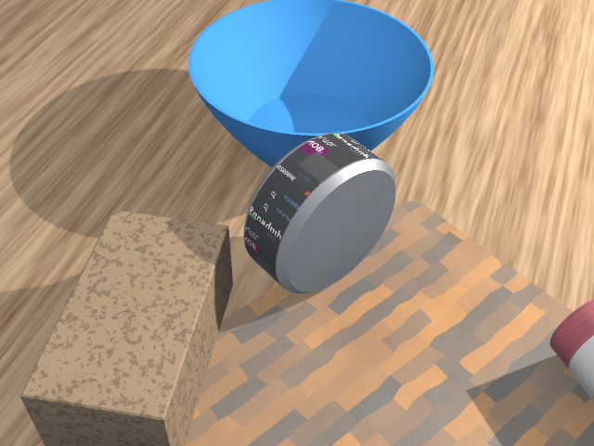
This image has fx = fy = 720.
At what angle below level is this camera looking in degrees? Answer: About 46°.
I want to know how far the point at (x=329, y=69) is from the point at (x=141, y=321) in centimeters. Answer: About 26.5 cm.
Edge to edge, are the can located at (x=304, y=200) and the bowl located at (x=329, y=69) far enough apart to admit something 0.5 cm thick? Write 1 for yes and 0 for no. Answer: 1
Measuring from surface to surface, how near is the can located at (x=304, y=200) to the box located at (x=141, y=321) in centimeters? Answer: About 0.8 cm.
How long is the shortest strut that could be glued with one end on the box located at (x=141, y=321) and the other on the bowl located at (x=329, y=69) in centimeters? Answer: About 6.5 cm.
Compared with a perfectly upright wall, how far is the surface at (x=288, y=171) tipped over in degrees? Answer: About 65°.
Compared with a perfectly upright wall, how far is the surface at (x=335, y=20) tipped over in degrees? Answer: About 24°.
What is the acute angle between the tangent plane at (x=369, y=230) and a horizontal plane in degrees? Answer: About 90°.
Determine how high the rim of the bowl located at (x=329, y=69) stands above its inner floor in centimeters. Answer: About 5.8 cm.
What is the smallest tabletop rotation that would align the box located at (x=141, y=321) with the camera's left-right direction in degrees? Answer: About 80°.
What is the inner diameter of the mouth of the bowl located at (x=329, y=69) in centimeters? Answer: About 15.0 cm.
